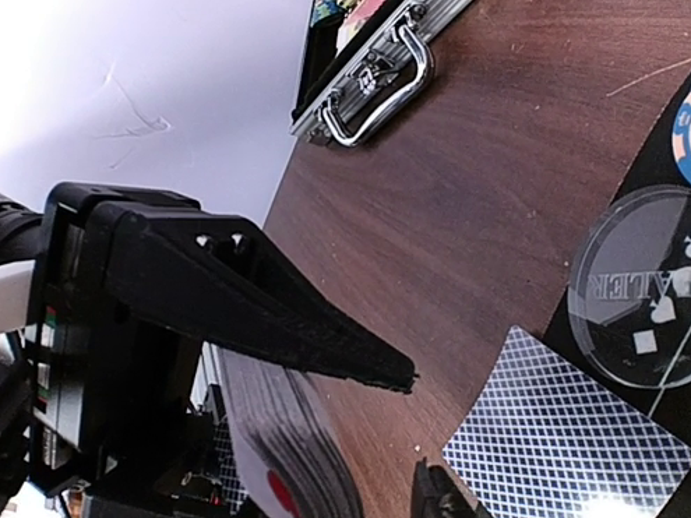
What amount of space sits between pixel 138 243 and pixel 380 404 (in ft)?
0.561

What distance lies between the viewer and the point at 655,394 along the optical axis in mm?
114

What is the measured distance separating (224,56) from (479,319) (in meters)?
0.413

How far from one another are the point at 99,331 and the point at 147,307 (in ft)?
0.060

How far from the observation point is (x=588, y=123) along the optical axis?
0.162 meters

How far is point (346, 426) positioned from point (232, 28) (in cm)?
41.3

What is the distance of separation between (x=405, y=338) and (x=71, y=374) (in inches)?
6.40

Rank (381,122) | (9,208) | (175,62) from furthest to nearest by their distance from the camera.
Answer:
1. (175,62)
2. (381,122)
3. (9,208)

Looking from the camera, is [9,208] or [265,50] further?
[265,50]

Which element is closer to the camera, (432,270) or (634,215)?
(634,215)

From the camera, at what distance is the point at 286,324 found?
108mm

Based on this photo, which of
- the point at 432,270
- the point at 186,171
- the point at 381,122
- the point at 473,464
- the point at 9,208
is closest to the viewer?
the point at 9,208

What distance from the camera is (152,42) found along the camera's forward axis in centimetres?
43.7

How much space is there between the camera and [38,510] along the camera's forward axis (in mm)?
3046

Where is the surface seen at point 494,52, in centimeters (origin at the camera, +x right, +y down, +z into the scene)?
(7.8, -10.7, 22.3)

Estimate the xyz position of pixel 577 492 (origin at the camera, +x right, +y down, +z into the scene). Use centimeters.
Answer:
(7.3, 7.5, 12.6)

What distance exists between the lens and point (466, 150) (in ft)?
0.747

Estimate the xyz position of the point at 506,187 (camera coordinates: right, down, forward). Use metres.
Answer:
(0.070, -0.031, 0.197)

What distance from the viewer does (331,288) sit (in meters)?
0.320

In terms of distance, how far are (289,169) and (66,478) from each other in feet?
1.253

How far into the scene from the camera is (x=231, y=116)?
0.501 meters

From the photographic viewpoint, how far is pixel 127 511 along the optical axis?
11.2cm
